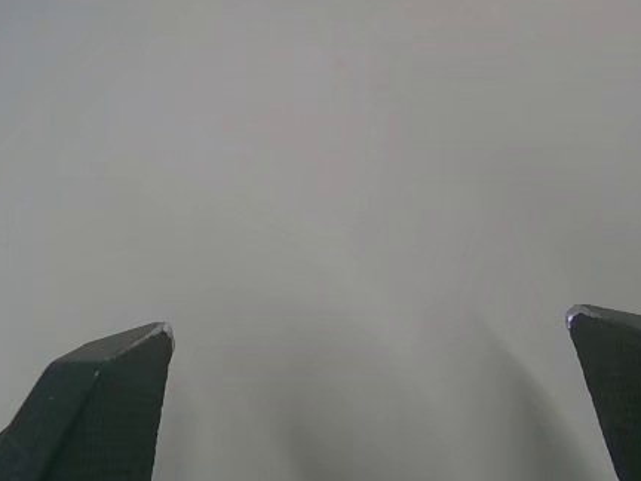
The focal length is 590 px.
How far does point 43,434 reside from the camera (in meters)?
0.060

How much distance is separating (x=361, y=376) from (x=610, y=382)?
5.5 cm

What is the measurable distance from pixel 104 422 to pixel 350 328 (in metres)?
0.073

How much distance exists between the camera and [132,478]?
0.252 feet

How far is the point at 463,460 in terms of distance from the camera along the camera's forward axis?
0.114 meters

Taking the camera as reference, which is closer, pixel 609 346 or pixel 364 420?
pixel 609 346

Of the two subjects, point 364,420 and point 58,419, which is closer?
point 58,419

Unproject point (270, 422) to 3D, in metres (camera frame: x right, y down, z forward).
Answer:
(-0.011, 0.039, 0.124)

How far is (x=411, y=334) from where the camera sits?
0.132 m

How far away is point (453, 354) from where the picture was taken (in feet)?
0.420

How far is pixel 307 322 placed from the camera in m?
0.137

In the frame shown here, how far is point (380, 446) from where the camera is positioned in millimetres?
119

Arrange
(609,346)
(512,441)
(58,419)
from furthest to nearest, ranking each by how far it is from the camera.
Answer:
(512,441) → (609,346) → (58,419)

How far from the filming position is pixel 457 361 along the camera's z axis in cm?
12.7

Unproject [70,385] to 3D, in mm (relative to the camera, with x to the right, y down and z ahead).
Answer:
(-30, 17, 68)

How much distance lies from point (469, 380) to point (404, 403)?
0.58 inches

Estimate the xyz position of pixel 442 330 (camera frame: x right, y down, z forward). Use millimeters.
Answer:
(27, 20, 131)

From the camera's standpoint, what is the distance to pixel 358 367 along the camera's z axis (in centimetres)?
12.9

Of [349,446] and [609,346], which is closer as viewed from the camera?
[609,346]

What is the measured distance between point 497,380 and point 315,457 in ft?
0.137

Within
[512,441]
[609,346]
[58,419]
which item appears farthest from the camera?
[512,441]

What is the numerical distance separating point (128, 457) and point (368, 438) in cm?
5.8
